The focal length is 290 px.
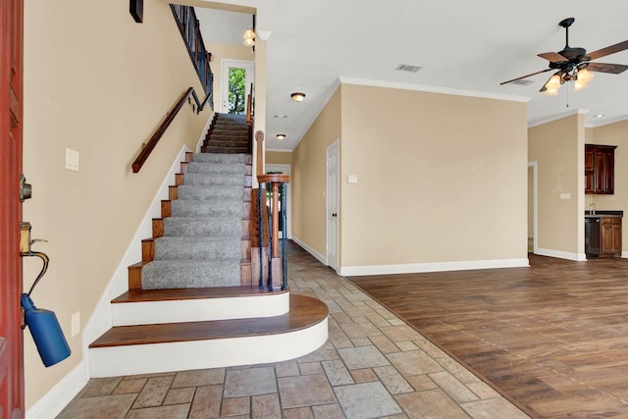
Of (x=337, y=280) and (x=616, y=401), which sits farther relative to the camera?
(x=337, y=280)

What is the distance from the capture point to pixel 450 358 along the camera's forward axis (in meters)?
2.01

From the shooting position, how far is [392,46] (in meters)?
3.71

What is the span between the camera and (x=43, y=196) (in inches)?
54.9

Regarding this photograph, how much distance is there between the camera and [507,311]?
2920mm

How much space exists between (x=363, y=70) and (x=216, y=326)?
391cm

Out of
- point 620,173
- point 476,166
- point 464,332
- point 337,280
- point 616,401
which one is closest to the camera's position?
point 616,401

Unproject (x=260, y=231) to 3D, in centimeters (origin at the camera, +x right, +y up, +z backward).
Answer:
(-45, -18, -245)

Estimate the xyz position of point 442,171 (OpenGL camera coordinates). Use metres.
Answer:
(2.15, 0.64, -4.92)

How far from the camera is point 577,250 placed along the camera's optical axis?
19.0 ft

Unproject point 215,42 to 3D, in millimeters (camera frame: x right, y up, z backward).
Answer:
(-2776, 4696, -8250)

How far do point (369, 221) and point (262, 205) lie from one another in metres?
2.47

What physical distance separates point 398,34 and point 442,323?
320 cm

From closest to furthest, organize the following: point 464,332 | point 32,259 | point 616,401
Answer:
point 32,259
point 616,401
point 464,332

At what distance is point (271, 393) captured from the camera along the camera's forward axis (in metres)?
1.62

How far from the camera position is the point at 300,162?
27.2ft

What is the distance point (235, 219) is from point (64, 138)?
161cm

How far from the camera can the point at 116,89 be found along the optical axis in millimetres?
2180

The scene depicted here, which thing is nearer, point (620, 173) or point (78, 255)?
point (78, 255)

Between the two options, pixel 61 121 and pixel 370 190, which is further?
pixel 370 190

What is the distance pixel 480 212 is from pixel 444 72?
2.39 metres

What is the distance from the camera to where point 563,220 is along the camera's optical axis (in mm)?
6078

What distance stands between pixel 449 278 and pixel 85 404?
4.26 metres
